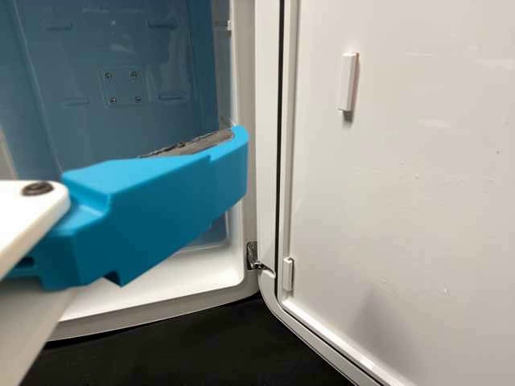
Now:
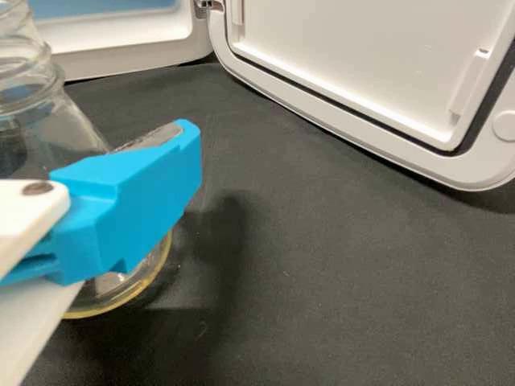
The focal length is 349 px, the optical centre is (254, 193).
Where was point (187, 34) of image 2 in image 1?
[238, 281]
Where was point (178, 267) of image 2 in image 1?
out of view
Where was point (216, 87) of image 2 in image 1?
[265, 335]
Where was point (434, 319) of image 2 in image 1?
out of view
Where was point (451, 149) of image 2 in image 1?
out of view
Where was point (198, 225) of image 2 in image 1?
out of view
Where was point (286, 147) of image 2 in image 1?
out of view
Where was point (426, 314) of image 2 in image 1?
out of view
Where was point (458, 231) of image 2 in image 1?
out of view
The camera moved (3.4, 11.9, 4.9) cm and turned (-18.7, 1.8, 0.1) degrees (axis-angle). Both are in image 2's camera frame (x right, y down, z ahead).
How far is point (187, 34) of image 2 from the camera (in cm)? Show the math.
Same point in image 1: (238, 281)
Lens distortion: small
Without the rotation = (238, 281) rotated by (18.7, -1.8, -0.1) degrees = (228, 165)
Disparity in y = 165 - 34 = 131 px
Pixels from centre = 165 - 193 = -28 px
Depth = (focal length × move down - pixels from centre × move ahead) / disparity = (349 × 11.9 - (-28) × 4.9) / 131 = (4153.1 - (-137.2)) / 131 = 4290.3 / 131 = 32.8 cm
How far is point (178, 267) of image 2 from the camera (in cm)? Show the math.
Same point in image 1: out of view, so can't triangulate
Depth ≈ 19.3 cm
